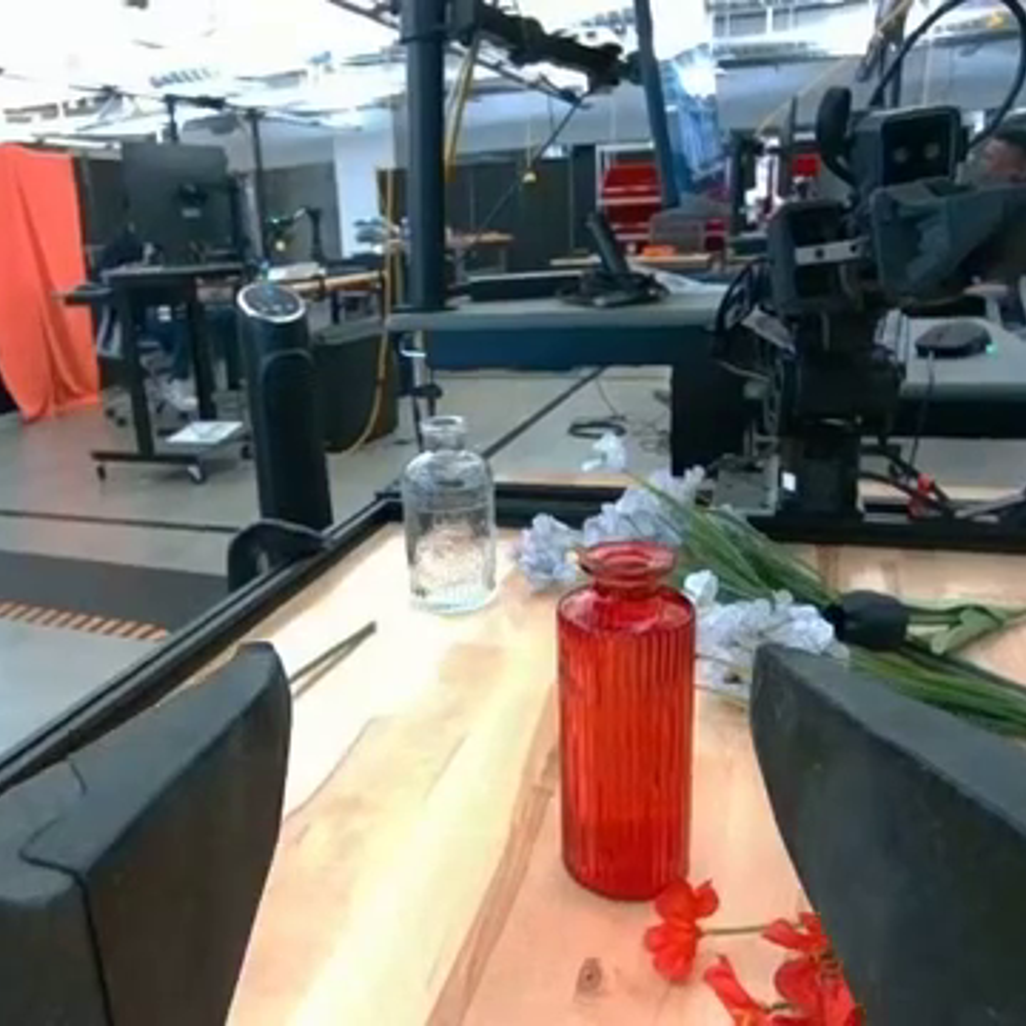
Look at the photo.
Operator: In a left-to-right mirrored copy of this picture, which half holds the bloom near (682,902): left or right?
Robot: Left.
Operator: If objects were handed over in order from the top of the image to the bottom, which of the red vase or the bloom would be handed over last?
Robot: The bloom.
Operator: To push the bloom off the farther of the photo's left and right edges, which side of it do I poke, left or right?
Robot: Right.
